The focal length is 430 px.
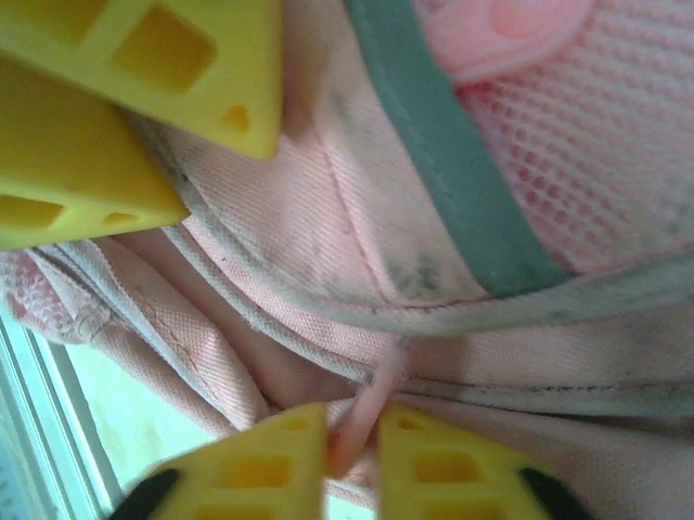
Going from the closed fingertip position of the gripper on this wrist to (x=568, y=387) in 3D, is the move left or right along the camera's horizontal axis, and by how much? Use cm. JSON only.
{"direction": "right", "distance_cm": 3.7}

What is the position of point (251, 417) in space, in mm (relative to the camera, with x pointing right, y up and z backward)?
(-23, -36, -100)

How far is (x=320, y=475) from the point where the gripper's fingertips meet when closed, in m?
0.03

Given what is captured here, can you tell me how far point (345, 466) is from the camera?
82 millimetres

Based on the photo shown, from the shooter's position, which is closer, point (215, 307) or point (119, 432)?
point (215, 307)

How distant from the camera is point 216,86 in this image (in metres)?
0.06

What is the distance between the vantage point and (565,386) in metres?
0.07

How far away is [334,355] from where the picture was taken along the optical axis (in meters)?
0.09

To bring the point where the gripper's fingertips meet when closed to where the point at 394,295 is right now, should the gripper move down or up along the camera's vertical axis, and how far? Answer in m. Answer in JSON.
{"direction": "up", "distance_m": 0.030}

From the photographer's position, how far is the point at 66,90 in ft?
0.23

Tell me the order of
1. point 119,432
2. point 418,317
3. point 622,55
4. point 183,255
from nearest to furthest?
point 622,55 → point 418,317 → point 183,255 → point 119,432

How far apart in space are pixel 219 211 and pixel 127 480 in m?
0.19

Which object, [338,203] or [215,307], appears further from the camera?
[215,307]

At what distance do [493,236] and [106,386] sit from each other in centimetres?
21.2

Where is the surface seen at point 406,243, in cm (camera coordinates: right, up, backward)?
(0.9, 0.3, -6.7)

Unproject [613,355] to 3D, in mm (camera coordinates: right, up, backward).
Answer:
(41, -14, -66)

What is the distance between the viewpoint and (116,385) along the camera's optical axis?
0.20 meters

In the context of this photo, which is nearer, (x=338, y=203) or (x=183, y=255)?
(x=338, y=203)

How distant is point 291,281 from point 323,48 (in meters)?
0.04

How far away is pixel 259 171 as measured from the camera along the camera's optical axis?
78mm

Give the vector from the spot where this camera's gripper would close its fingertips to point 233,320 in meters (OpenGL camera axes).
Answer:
(-0.029, 0.022, -0.013)

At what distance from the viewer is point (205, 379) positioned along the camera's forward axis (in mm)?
103

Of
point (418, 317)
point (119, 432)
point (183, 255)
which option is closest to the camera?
point (418, 317)

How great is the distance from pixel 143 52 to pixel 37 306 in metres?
0.10

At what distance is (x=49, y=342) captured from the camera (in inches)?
9.11

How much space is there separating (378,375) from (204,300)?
0.169ft

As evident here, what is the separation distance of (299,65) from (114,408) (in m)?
0.20
